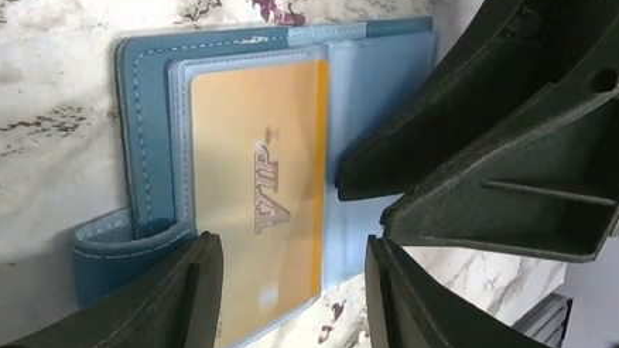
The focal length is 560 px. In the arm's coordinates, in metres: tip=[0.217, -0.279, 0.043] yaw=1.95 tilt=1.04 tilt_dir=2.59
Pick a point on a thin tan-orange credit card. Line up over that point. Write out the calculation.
Thin tan-orange credit card: at (260, 116)
Going straight down, the gripper lands at: (230, 228)
Gap right in the image: about 0.014 m
Gap up in the image: about 0.031 m
Image right, in the arm's axes = (cos(yaw), sin(yaw)) = (cos(1.95), sin(1.95)) = (-0.370, 0.929)
Image up, in the arm's axes = (-sin(yaw), cos(yaw)) = (-0.929, -0.370)
Move = gap right * image right + gap up * image up = 0.014 * (-0.370, 0.929) + 0.031 * (-0.929, -0.370) = (-0.034, 0.002) m
Target = tip + move = (0.217, -0.279) + (-0.034, 0.002) = (0.183, -0.277) m
Distance to move = sqrt((-0.034)^2 + 0.002^2) = 0.034 m
Lined up before moving (within 0.02 m)? 0.034 >= 0.02, so no
